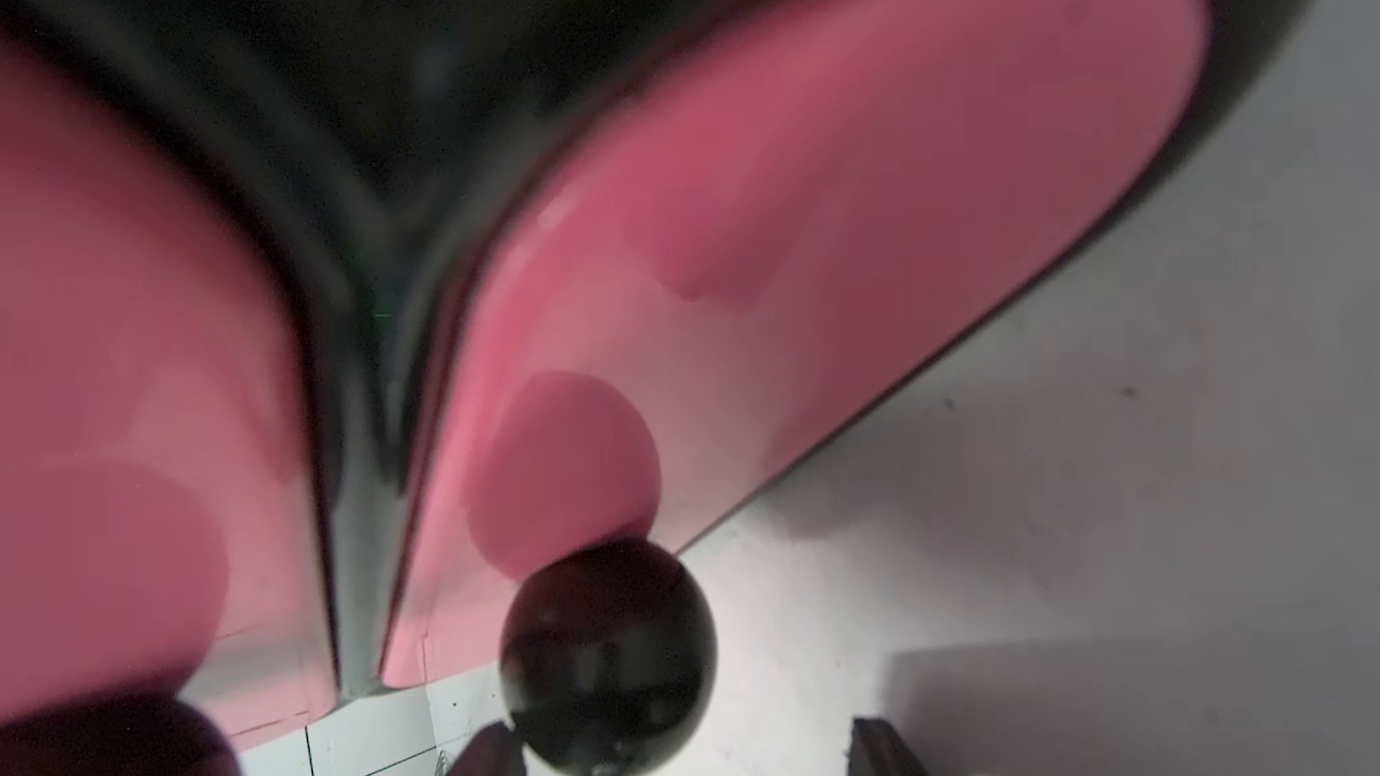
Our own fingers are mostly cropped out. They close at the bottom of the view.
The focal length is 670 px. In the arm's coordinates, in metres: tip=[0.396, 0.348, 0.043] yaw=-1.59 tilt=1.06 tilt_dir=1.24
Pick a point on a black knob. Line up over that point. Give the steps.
Black knob: pixel (607, 658)
Spot straight below the gripper: (818, 701)
Offset right in the picture ≈ 0.001 m
Offset up in the picture ≈ 0.019 m
Picture right, in the arm's axes = (cos(yaw), sin(yaw)) = (cos(-1.59), sin(-1.59)) = (-0.019, -1.000)
Picture up, in the arm's axes = (-sin(yaw), cos(yaw)) = (1.000, -0.019)
Move = offset right × picture right + offset up × picture up = 0.001 × (-0.019, -1.000) + 0.019 × (1.000, -0.019) = (0.019, -0.001) m
New position = tip + move = (0.396, 0.348) + (0.019, -0.001) = (0.415, 0.347) m
Distance to move = √(0.019² + (-0.001)²) = 0.019 m
Already lined up (within 0.02 m)? 0.019 < 0.02, so yes
